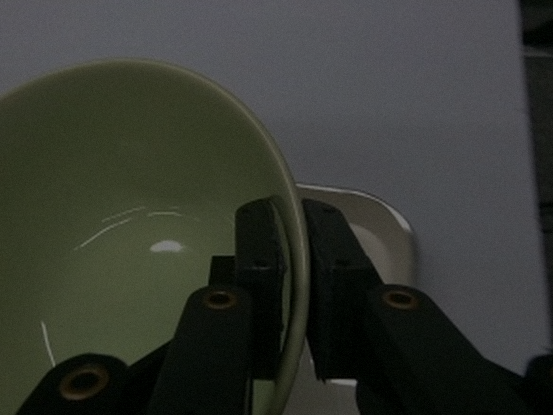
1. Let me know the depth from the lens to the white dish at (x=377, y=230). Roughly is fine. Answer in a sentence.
The depth is 8 inches.
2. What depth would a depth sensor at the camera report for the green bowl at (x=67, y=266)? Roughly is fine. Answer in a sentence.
It's about 6 inches away.
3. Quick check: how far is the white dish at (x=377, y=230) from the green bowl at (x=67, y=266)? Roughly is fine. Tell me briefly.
Looks like 5 inches.
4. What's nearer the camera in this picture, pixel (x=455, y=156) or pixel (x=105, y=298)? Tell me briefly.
Looks like pixel (x=105, y=298).
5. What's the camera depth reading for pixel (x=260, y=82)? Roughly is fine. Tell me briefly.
About 10 inches.
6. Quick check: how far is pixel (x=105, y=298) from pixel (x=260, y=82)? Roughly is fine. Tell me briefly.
6 inches or so.
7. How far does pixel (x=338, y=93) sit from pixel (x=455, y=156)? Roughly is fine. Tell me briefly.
Just about 3 inches.
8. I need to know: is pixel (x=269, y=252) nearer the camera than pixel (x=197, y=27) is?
yes
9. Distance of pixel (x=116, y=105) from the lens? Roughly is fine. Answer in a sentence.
The depth is 6 inches.
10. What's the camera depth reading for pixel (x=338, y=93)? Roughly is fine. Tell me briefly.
Roughly 10 inches.
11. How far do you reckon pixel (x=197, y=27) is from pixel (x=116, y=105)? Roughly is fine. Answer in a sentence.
My estimate is 7 inches.
